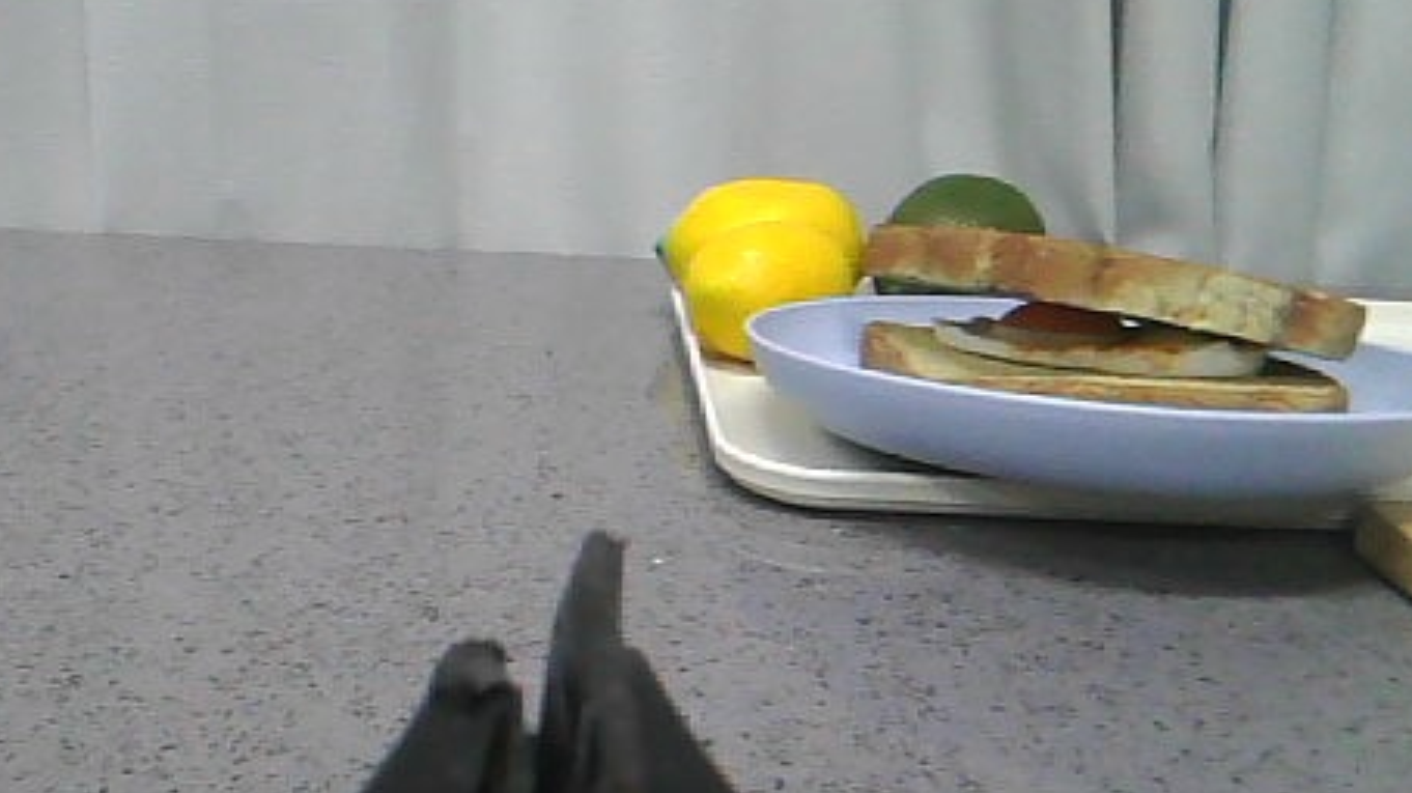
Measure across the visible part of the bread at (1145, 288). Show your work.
Actual size ≈ 15.6 cm
Endpoints: (869, 240), (1359, 326)
Size in pixels = √((1359 - 869)² + (326 - 240)²) = 497 px
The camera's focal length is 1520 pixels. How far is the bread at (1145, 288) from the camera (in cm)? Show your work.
Depth = focal length × actual size / size in pixels = 1520 × 15.6 / 497 = 47.7 cm
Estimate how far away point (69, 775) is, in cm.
30.3
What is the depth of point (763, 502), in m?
0.46
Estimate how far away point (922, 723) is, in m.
0.34
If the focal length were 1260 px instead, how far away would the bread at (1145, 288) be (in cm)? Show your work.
Depth = focal length × actual size / size in pixels = 1260 × 15.6 / 497 = 39.5 cm
